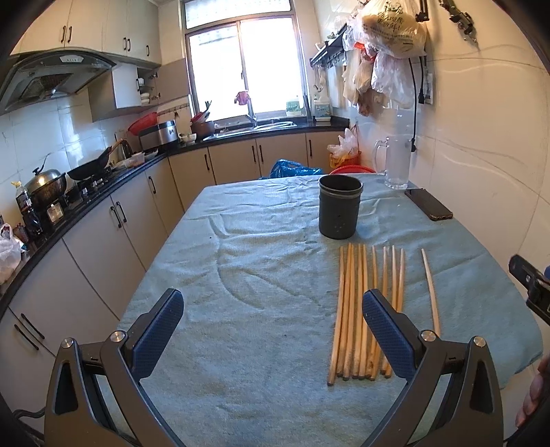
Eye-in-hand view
- Let me know the depth of point x=295, y=286. (Unit: inches)
- approx. 11.8 inches
- Let me know the depth of point x=338, y=101. (Unit: inches)
- approx. 55.5 inches
- Let me know the depth of point x=208, y=215. (Unit: inches)
- approx. 20.5 inches
- Let me know the depth of point x=398, y=327. (Unit: inches)
- approx. 2.8 inches
- Let me know the depth of point x=131, y=204. (Unit: inches)
- approx. 40.6 inches
- Let me know the depth of point x=220, y=99. (Unit: inches)
- approx. 70.9 inches
- Let me know the depth of point x=265, y=195. (Unit: inches)
- approx. 23.3 inches
- Give me the direct distance from point x=265, y=195 to point x=338, y=101. (Unit: inches)
- approx. 52.8 inches
